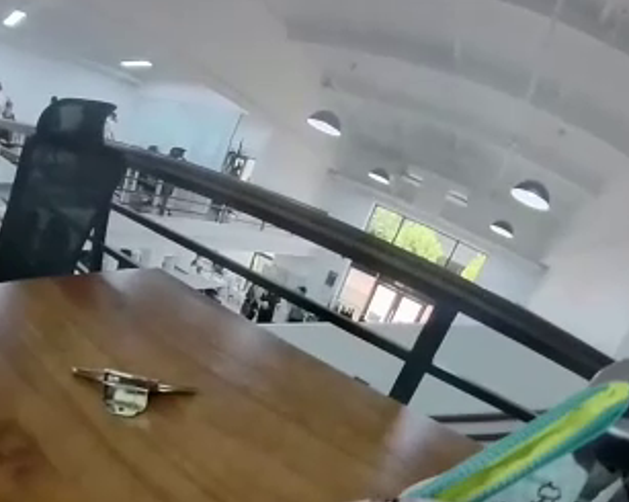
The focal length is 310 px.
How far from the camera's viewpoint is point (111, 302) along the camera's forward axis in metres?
0.611

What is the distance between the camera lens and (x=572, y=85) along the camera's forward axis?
2.759 m

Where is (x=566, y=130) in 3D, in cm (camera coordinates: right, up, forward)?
(312.3, 184.1, 331.8)

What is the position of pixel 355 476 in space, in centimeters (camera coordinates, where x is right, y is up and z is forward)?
(4.4, -29.5, 33.3)

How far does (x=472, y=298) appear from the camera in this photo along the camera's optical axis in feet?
2.034

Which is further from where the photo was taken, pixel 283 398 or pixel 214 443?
pixel 283 398

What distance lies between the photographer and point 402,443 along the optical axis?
43.2 centimetres

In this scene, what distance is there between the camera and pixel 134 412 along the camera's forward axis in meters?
0.339

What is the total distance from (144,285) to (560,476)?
0.851 m

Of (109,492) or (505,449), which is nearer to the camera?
(505,449)

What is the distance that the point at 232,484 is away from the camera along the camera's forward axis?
0.279 metres

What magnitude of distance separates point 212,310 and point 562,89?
4289mm

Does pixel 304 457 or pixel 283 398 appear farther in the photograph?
pixel 283 398

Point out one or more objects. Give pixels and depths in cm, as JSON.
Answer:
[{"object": "pouch", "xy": [531, 439], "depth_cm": 9.6}]

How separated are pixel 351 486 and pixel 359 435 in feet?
0.388

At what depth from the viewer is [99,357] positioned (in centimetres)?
42.8

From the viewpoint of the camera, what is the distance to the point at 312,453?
36.1 cm

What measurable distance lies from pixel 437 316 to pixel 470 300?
3.57 inches
